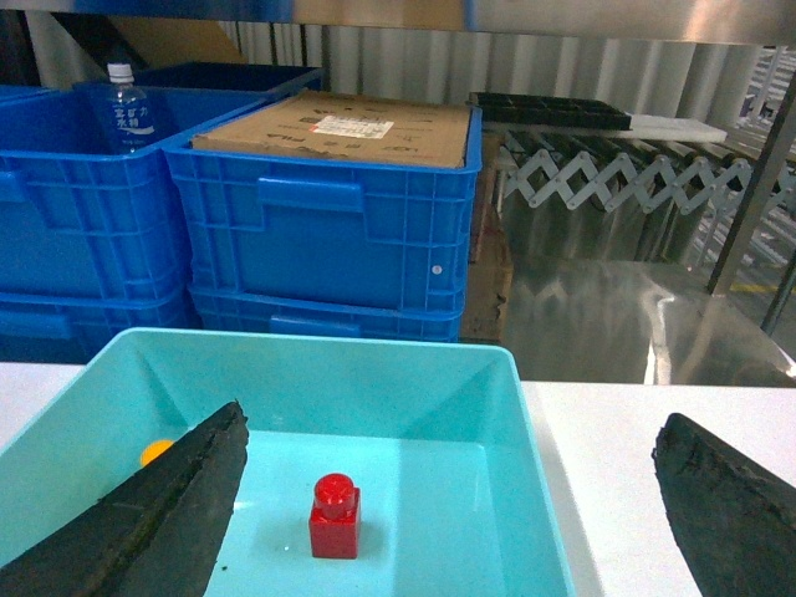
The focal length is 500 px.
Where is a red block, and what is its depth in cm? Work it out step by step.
Location: (335, 515)
Edges: (332, 557), (335, 472)
Size in pixels = sqrt((335 - 332)**2 + (557 - 472)**2) = 85 px
True size ~ 6.0 cm
Distance = focal length * true size / size in pixels = 500 * 6.0 / 85 = 35.3 cm
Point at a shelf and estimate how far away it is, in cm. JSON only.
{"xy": [753, 187], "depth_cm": 114.0}
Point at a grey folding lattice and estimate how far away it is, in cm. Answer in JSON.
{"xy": [621, 174], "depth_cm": 137.0}
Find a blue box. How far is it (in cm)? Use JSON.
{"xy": [311, 373], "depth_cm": 41.2}
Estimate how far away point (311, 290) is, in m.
0.551
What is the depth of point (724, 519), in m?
0.081
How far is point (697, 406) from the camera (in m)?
0.504
